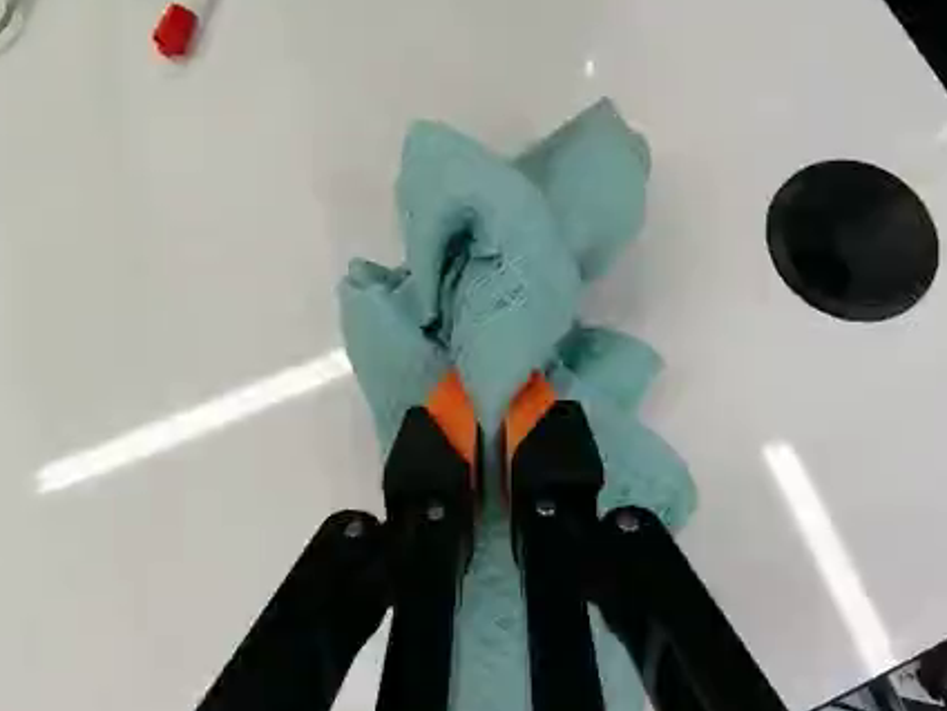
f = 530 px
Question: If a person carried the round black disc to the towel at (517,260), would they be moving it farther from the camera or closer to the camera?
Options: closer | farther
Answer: closer

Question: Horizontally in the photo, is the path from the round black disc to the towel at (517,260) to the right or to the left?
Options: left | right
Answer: left

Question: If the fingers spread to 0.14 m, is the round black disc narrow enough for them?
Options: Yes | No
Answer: Yes

